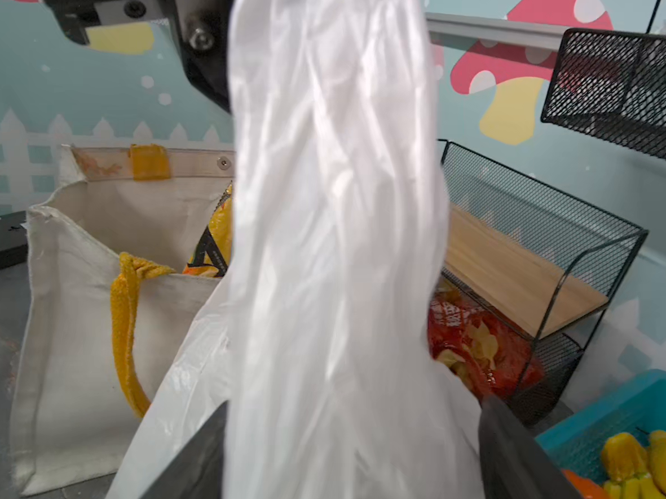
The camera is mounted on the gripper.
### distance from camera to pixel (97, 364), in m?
0.306 meters

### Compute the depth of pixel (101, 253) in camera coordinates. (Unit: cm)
24.9 centimeters

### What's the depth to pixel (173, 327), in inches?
11.2 inches

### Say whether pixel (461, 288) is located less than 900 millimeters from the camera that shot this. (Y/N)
Y

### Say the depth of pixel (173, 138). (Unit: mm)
742 millimeters

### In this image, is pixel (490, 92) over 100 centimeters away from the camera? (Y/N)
N

